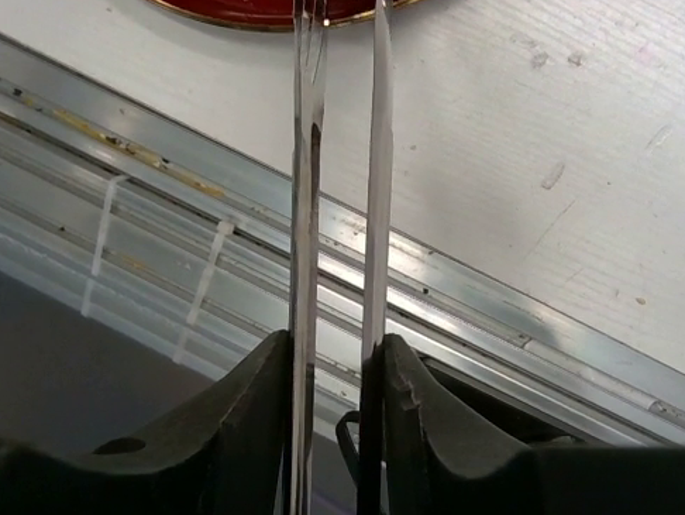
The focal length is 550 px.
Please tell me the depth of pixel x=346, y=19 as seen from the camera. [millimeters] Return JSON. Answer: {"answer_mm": 249}
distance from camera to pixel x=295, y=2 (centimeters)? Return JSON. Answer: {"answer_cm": 25.7}
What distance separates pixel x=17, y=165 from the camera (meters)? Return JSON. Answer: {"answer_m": 0.337}
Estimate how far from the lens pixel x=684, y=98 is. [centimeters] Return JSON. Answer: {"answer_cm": 23.9}
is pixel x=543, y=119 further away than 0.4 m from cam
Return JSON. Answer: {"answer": false}
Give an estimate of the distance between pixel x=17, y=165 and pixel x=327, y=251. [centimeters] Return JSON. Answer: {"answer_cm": 19.5}
